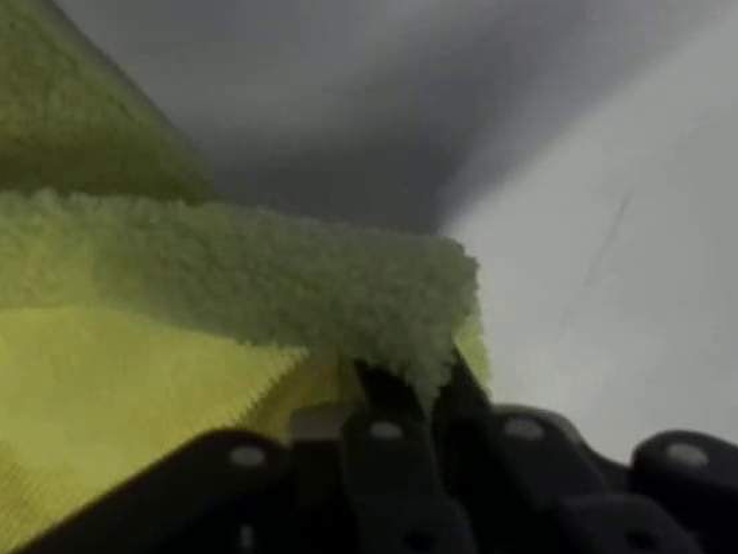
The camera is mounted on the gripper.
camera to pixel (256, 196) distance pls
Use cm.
It's about 19.7 centimetres away.
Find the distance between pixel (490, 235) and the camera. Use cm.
About 20.7 centimetres.
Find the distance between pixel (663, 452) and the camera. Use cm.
Maybe 12.8 centimetres.
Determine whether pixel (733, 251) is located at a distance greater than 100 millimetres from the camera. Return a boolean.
true
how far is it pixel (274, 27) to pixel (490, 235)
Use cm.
~6.1 centimetres
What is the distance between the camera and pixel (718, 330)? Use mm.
It's about 222 millimetres away.
